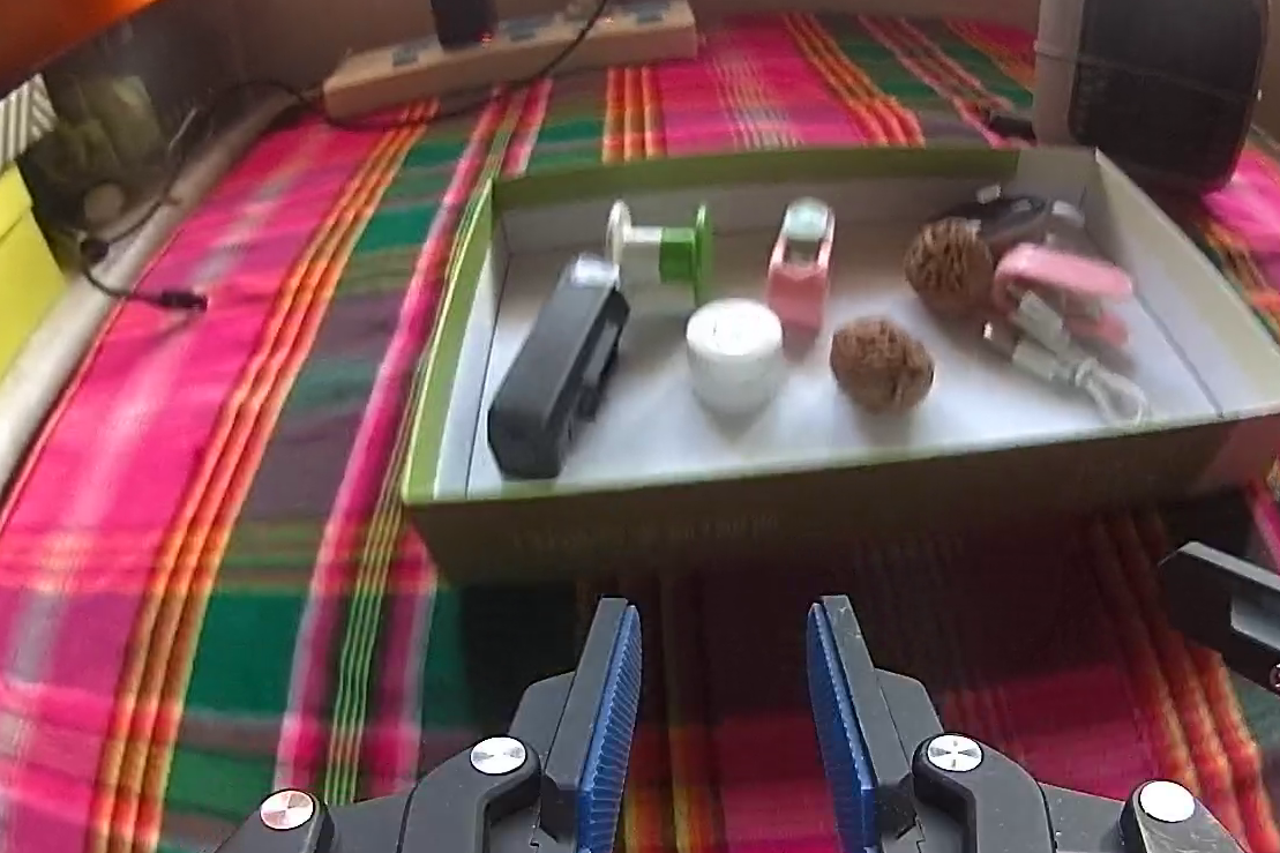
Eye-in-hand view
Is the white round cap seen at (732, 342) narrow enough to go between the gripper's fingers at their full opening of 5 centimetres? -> yes
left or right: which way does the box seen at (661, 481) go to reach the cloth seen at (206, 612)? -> left
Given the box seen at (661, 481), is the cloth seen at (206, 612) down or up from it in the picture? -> down
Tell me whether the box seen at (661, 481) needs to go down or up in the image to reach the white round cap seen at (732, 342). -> up
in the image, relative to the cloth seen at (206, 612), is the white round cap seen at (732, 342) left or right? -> right
